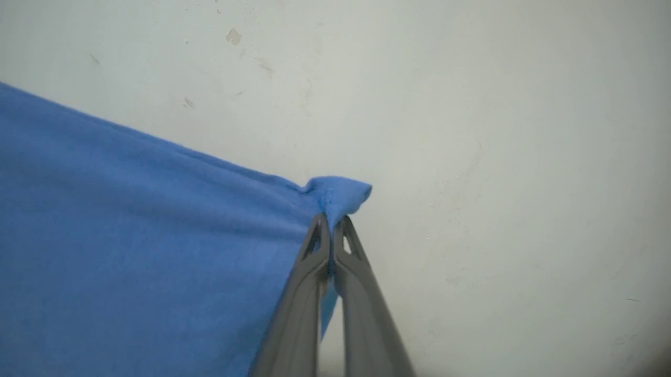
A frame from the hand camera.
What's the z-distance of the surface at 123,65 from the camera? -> 313 mm
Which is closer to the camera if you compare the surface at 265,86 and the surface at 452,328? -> the surface at 265,86
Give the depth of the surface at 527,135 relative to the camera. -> 367 mm
